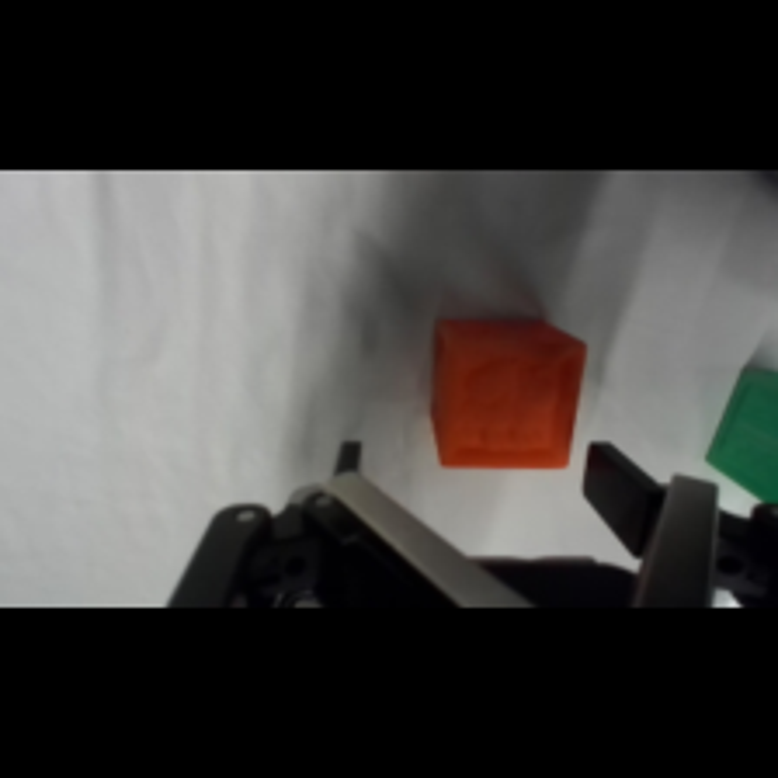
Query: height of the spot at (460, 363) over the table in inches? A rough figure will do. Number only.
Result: 2
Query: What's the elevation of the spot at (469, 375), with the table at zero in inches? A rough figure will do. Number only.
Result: 2
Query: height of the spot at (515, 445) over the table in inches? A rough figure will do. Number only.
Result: 2
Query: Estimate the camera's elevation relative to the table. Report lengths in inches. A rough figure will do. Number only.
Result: 8
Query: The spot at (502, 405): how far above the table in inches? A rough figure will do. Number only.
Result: 2
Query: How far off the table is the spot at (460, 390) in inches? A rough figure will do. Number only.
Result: 2
